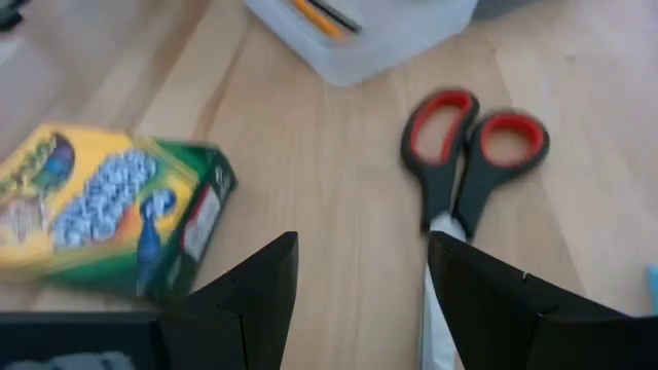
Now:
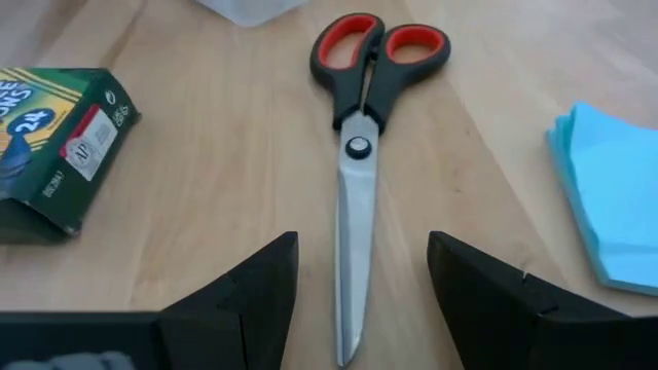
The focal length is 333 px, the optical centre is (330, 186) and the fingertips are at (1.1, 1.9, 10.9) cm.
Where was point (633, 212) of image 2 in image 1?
out of view
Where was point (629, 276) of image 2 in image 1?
out of view
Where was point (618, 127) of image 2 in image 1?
out of view
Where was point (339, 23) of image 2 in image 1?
[432, 99]
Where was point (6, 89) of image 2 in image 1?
[136, 161]
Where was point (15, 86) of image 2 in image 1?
[144, 158]
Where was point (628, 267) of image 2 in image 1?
out of view
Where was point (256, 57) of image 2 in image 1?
[345, 122]
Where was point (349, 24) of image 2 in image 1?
[441, 101]
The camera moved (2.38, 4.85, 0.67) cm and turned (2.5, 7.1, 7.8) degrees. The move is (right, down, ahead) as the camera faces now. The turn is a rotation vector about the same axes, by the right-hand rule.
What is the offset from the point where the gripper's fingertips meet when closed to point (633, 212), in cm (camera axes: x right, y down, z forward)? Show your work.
In image 1: out of view, so can't triangulate
Depth ≈ 11.4 cm
Right of the camera = (x − centre x) × depth / focal length = (633 − 330) × 11.4 / 333 = 10.4 cm
Down from the camera = (y − centre y) × depth / focal length = (212 − 186) × 11.4 / 333 = 0.9 cm
From the fingertips = (right, down, depth) − fingertips = (10.4, 0.9, 11.4) − (1.1, 1.9, 10.9) = (9.3, -1.0, 0.5) cm
Between the fingers? no
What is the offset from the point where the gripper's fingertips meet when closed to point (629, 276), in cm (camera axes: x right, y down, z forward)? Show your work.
In image 1: out of view, so can't triangulate
Depth ≈ 10.1 cm
Right of the camera = (x − centre x) × depth / focal length = (629 − 330) × 10.1 / 333 = 9.1 cm
Down from the camera = (y − centre y) × depth / focal length = (276 − 186) × 10.1 / 333 = 2.7 cm
From the fingertips = (right, down, depth) − fingertips = (9.1, 2.7, 10.1) − (1.1, 1.9, 10.9) = (8.0, 0.8, -0.8) cm
Between the fingers? no
